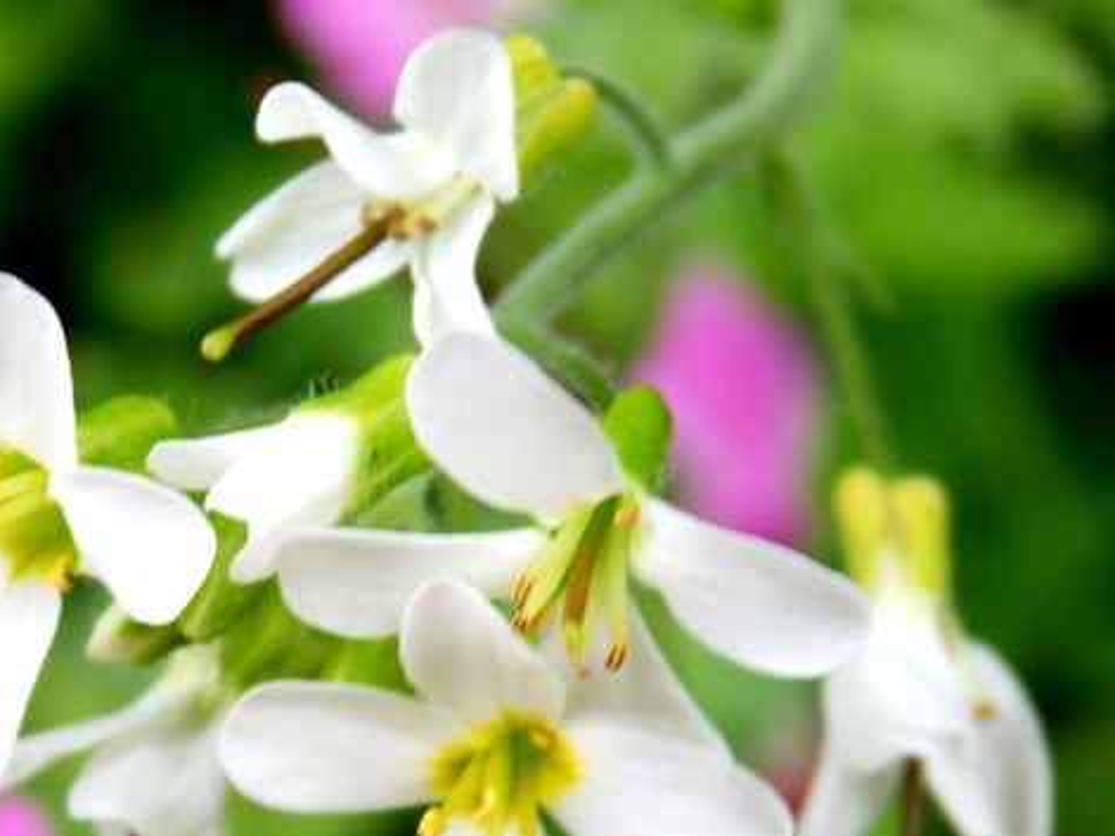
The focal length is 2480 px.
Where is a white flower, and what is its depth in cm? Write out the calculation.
Pixel: (569, 534)
Edge pixels: (289, 543), (867, 624)
Size in the image = √((867 - 289)² + (624 - 543)²) = 584 px
Actual size ≈ 1.7 cm
Distance from the camera = focal length · actual size / size in the image = 2480 · 1.7 / 584 = 7.2 cm
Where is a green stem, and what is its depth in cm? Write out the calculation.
Pixel: (832, 309)
Edge pixels: (780, 152), (888, 474)
Size in the image = √((888 - 780)² + (474 - 152)²) = 340 px
Actual size ≈ 1.3 cm
Distance from the camera = focal length · actual size / size in the image = 2480 · 1.3 / 340 = 9.5 cm
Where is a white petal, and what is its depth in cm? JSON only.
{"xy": [391, 571], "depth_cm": 7.2}
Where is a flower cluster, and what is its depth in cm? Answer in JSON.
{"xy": [391, 562], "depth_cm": 7.2}
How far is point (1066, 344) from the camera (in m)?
0.14
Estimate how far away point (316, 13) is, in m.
0.14
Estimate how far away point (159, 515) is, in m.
0.07
